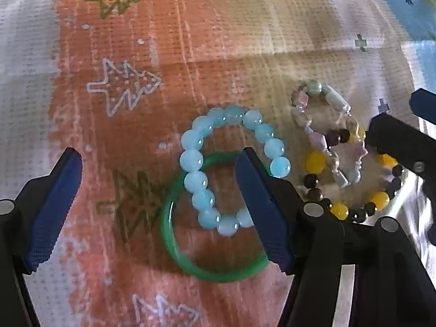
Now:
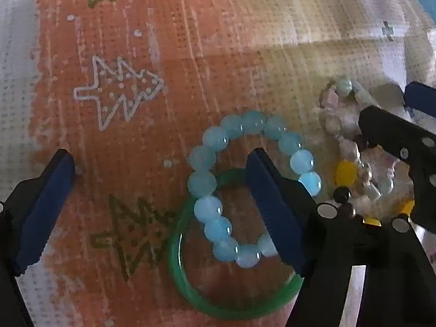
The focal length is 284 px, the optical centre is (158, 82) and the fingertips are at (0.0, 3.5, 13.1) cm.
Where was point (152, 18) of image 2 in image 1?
[153, 29]
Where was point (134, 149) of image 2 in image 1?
[136, 132]
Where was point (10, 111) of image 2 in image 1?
[33, 100]
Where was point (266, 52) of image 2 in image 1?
[247, 59]
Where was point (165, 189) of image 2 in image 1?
[160, 165]
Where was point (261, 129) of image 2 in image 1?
[241, 121]
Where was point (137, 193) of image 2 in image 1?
[136, 168]
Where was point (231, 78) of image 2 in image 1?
[217, 79]
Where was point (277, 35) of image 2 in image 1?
[256, 46]
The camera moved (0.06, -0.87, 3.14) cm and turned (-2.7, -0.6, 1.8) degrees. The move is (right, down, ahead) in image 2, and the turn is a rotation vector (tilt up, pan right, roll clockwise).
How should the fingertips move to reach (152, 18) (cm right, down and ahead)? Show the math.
Same point in image 1: (153, 29)
Lens distortion: small
Without the rotation = (153, 29) rotated by (2.7, 0.6, -1.8) degrees = (154, 15)
Disparity in y = 15 - 18 = -3 px, too small to triangulate
Estimated depth ~ 14.7 cm
Right of the camera = (x - centre x) * depth / focal length = (152 - 158) * 14.7 / 284 = -0.3 cm
Down from the camera = (y - centre y) * depth / focal length = (18 - 82) * 14.7 / 284 = -3.3 cm
From the fingertips = (right, down, depth) - fingertips = (-0.3, -3.3, 14.7) - (0.0, 3.5, 13.1) = (-0.3, -6.8, 1.6) cm
If I closed now, would that point be between the fingertips? no
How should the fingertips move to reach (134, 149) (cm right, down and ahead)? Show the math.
Same point in image 1: (136, 132)
Lens distortion: small
Without the rotation = (136, 132) rotated by (2.7, 0.6, -1.8) degrees = (140, 119)
Disparity in y = 119 - 149 = -30 px
Pixels from centre = 119 - 82 = 37 px
Depth = (focal length * move down - pixels from centre * move ahead) / disparity = (284 * (-0.87) - 37 * 3.14) / (-30) = (-247.08 - 116.18) / (-30) = -363.26 / (-30) = 12.1 cm
Right of the camera = (x - centre x) * depth / focal length = (134 - 158) * 12.1 / 284 = -1.0 cm
Down from the camera = (y - centre y) * depth / focal length = (149 - 82) * 12.1 / 284 = 2.9 cm
From the fingertips = (right, down, depth) - fingertips = (-1.0, 2.9, 12.1) - (0.0, 3.5, 13.1) = (-1.0, -0.6, -1.0) cm
If I closed now, would that point be between the fingertips? yes
